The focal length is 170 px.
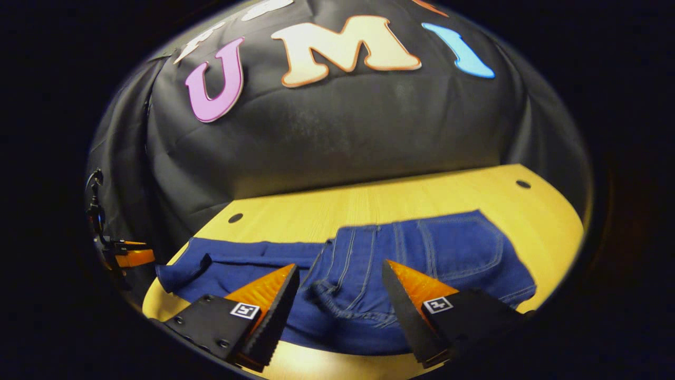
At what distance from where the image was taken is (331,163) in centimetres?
44.7

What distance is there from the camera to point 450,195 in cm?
34.9

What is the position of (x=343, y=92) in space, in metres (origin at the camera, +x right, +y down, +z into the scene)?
(0.012, -0.274, 0.331)

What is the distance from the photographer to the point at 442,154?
1.295ft

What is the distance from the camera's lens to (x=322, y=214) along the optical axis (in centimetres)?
39.8

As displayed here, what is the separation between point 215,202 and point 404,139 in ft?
2.505

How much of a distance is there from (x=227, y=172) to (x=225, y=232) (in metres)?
0.235

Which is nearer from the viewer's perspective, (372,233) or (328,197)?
(372,233)

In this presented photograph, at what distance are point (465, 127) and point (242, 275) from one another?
661 mm

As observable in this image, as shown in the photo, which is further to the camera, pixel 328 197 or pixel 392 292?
pixel 328 197

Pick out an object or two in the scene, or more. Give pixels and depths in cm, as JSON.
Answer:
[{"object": "yellow wooden table", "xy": [369, 203], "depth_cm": 40.0}, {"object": "waist", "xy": [337, 303], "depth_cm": 16.0}]

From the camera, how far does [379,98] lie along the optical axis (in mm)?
333

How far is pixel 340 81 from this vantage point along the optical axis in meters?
0.315

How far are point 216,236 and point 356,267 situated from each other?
438mm

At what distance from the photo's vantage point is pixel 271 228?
381mm

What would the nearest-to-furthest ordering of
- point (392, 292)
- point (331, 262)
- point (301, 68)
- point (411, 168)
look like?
point (392, 292) < point (331, 262) < point (301, 68) < point (411, 168)

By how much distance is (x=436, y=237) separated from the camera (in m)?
0.214

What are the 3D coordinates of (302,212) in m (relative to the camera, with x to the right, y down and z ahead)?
(-0.090, 0.054, 0.424)
